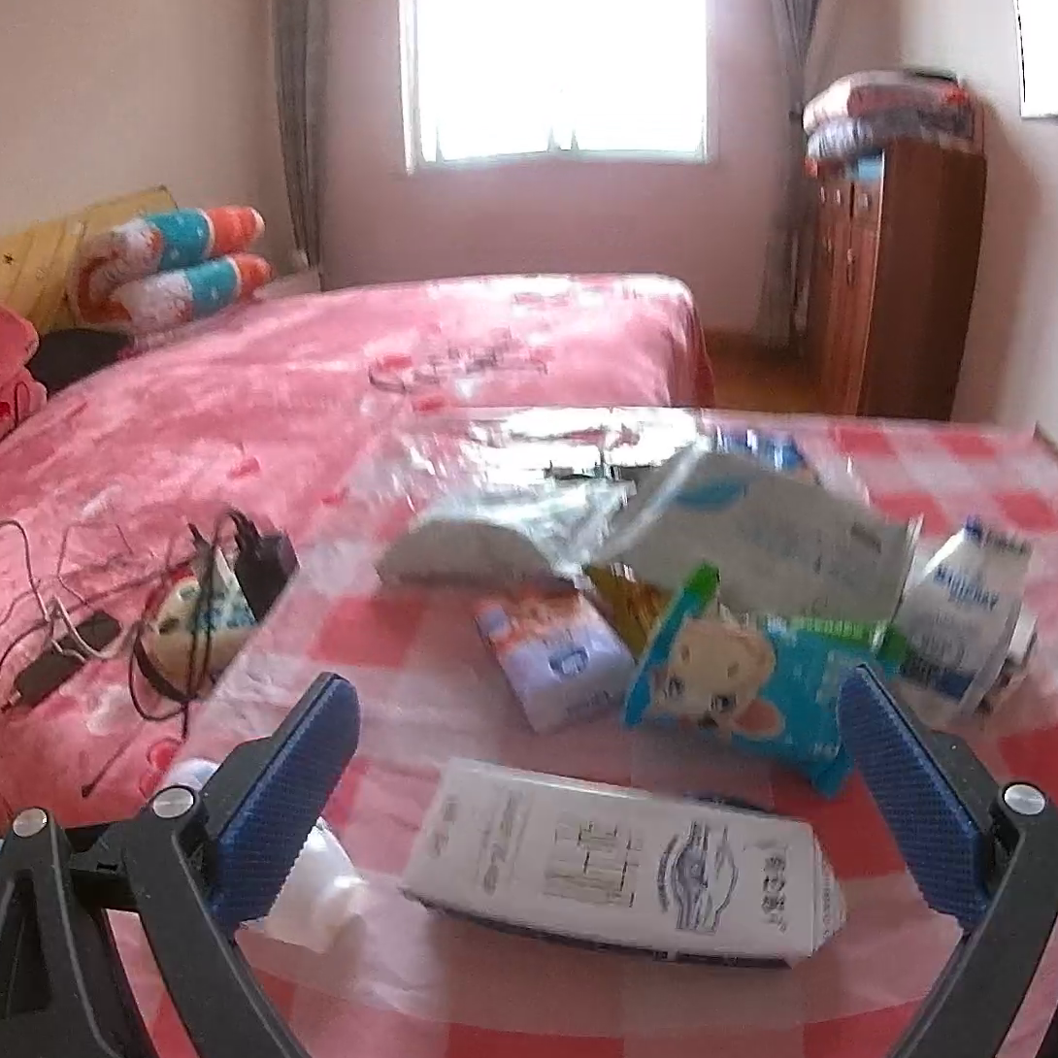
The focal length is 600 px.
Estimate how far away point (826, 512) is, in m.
0.28
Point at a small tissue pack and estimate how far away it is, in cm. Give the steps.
Location: (551, 660)
Edges: (505, 678), (607, 623)
Size in the image = sqrt((607 - 505)**2 + (678 - 623)**2) = 116 px
Physical size ~ 5.2 cm
Distance from the camera = focal length * physical size / size in the image = 600 * 5.2 / 116 = 26.9 cm
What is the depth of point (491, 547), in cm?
31.2
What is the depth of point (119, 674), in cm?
37.7
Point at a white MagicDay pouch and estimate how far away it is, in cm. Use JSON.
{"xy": [961, 626], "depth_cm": 22.1}
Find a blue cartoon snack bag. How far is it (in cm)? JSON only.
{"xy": [742, 699], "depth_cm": 21.6}
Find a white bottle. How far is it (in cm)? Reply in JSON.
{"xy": [313, 884], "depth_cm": 15.7}
